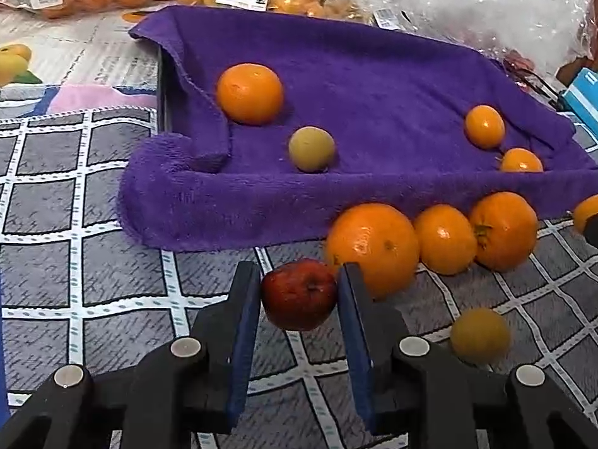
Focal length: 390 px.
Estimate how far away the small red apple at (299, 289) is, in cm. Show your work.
Real size ≈ 2.2 cm
Edges: (299, 259), (299, 331)
Apparent size = 331 - 259 = 72 px
Depth = focal length × real size / apparent size = 390 × 2.2 / 72 = 11.9 cm
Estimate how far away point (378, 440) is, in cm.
11.4
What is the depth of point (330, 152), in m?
0.210
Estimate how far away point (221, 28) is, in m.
0.292
